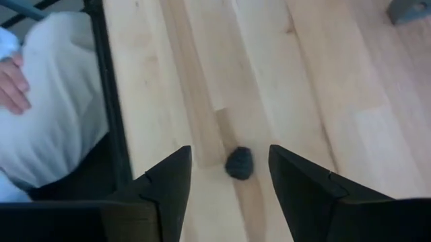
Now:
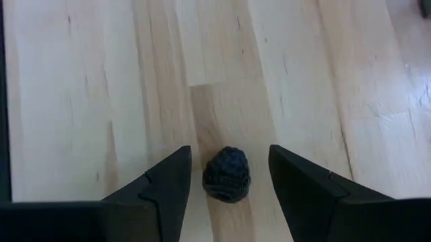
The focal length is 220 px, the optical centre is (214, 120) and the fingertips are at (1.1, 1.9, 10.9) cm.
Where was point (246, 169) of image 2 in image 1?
[253, 159]
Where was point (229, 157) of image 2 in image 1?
[241, 153]
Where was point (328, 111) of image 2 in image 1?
[310, 114]
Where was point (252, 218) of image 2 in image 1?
[260, 189]
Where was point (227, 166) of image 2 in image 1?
[240, 159]
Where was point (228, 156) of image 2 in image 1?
[240, 153]
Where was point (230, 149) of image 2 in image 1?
[241, 148]
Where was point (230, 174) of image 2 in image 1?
[242, 163]
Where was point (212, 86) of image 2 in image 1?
[228, 108]
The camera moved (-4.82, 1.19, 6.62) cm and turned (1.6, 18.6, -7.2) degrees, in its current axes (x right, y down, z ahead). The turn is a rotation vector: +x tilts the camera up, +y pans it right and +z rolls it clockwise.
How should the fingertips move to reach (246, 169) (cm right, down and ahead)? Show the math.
Match in image 1: (253, 159)
Lens distortion: small
With the camera's turn undone = (253, 159) rotated by (-1.6, -18.6, 7.2) degrees = (175, 165)
Disparity in x = 175 - 246 = -71 px
Pixels from centre = 175 - 214 = -39 px
Depth = (focal length * move right - pixels from centre * move ahead) / disparity = (220 * (-4.82) - (-39) * 6.62) / (-71) = (-1060.4 - (-258.18)) / (-71) = -802.22 / (-71) = 11.3 cm
Right of the camera = (x - centre x) * depth / focal length = (246 - 214) * 11.3 / 220 = 1.6 cm
Down from the camera = (y - centre y) * depth / focal length = (169 - 120) * 11.3 / 220 = 2.5 cm
From the fingertips = (right, down, depth) - fingertips = (1.6, 2.5, 11.3) - (1.1, 1.9, 10.9) = (0.5, 0.6, 0.4) cm
If I closed now, would that point be between the fingertips? yes
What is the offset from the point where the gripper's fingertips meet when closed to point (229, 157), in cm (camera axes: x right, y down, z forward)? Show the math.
Match in image 1: (241, 153)
Lens distortion: small
With the camera's turn undone = (241, 153) rotated by (-1.6, -18.6, 7.2) degrees = (164, 159)
Disparity in x = 164 - 229 = -65 px
Pixels from centre = 164 - 214 = -50 px
Depth = (focal length * move right - pixels from centre * move ahead) / disparity = (220 * (-4.82) - (-50) * 6.62) / (-65) = (-1060.4 - (-331)) / (-65) = -729.4 / (-65) = 11.2 cm
Right of the camera = (x - centre x) * depth / focal length = (229 - 214) * 11.2 / 220 = 0.8 cm
Down from the camera = (y - centre y) * depth / focal length = (157 - 120) * 11.2 / 220 = 1.9 cm
From the fingertips = (right, down, depth) - fingertips = (0.8, 1.9, 11.2) - (1.1, 1.9, 10.9) = (-0.3, 0.0, 0.3) cm
If I closed now, would that point be between the fingertips? yes
